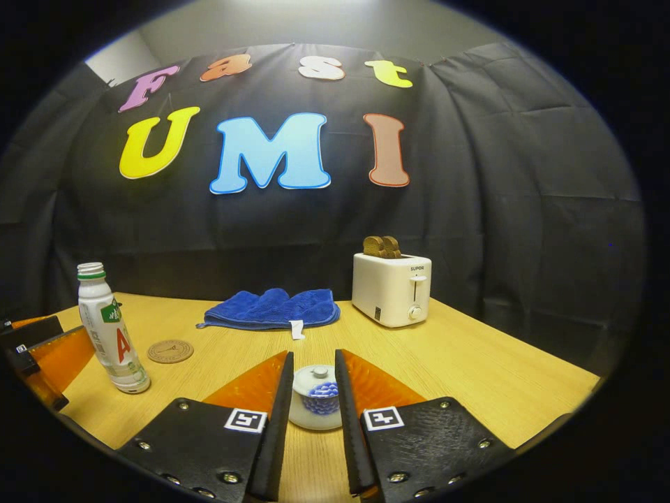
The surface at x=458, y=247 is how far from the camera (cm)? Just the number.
52.0
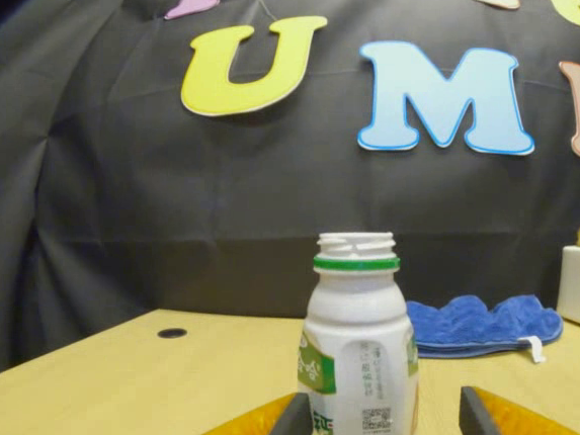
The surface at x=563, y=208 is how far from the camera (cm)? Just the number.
49.6
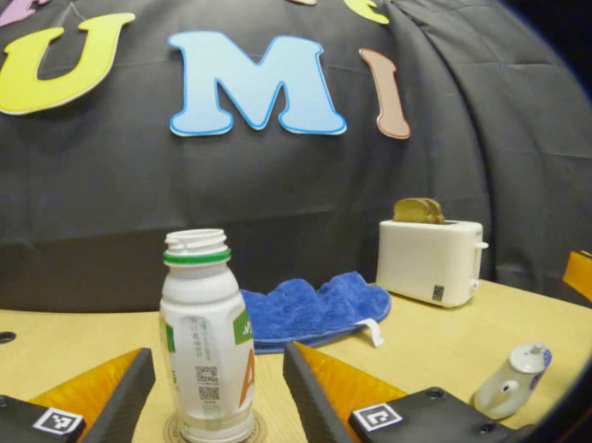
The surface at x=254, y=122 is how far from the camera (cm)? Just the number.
50.5
